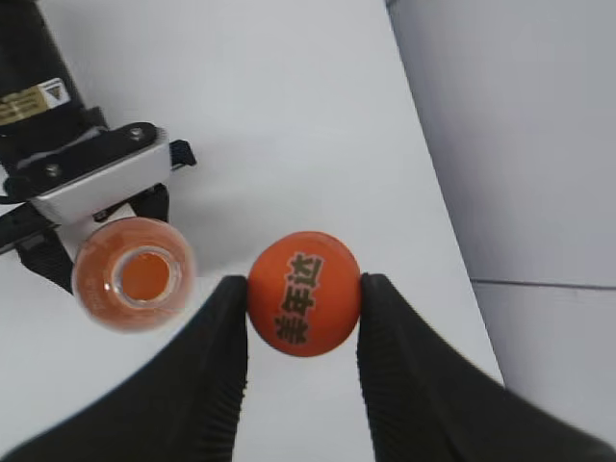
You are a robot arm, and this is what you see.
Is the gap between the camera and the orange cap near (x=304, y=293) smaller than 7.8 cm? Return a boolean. false
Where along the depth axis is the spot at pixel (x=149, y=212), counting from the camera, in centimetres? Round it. Approximately 34 cm.
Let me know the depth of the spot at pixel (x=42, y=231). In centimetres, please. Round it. 32 cm, roughly.
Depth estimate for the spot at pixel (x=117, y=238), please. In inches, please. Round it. Roughly 9 in.
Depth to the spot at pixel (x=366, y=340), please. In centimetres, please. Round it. Roughly 11 cm.
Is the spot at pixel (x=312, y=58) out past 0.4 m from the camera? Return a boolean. true
